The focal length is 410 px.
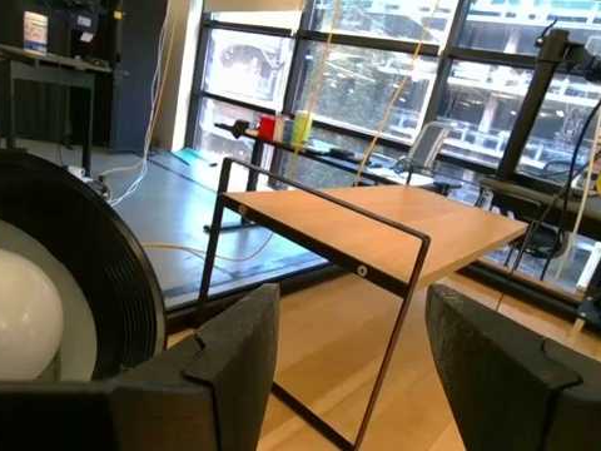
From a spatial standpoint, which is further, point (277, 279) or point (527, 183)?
point (527, 183)

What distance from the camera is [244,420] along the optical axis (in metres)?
0.074

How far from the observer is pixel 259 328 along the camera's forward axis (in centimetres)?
8.1

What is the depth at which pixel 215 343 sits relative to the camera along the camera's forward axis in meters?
0.070

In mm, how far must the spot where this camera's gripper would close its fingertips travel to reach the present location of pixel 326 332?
358

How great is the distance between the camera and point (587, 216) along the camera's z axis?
2.958 feet

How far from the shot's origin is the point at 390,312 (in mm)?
532

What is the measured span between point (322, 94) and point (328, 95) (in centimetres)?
6.6

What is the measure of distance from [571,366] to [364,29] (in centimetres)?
369.5

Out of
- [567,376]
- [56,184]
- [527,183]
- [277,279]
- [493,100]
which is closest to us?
[567,376]

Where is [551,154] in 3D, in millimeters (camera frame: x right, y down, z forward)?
(1681, -474, 2674)

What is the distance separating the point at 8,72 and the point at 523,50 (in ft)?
10.647

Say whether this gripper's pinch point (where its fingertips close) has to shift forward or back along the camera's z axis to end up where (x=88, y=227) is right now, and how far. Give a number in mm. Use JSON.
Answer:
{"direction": "forward", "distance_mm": 85}

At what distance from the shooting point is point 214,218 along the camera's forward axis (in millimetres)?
371

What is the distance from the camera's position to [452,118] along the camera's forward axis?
122.67 inches

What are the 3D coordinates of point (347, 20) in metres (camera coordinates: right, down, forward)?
(0.394, -1.716, 3.394)

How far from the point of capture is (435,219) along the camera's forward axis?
1.476 feet

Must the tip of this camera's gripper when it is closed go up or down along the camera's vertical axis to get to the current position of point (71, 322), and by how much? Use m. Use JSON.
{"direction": "down", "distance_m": 0.026}

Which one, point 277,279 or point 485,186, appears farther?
point 485,186

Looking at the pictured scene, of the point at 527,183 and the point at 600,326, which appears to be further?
the point at 527,183

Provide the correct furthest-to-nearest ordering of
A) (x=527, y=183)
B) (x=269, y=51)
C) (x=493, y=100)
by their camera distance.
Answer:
(x=269, y=51) → (x=493, y=100) → (x=527, y=183)

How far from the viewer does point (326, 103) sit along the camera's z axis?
11.725 feet

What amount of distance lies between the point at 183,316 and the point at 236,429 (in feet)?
1.166

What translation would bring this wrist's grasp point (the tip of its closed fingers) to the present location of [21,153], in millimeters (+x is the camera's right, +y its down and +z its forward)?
(-123, -49, 54)

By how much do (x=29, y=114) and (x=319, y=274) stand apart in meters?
3.093

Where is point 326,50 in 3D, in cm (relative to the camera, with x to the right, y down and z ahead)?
(21.7, -147.4, 342.4)

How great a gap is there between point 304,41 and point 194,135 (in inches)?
59.08
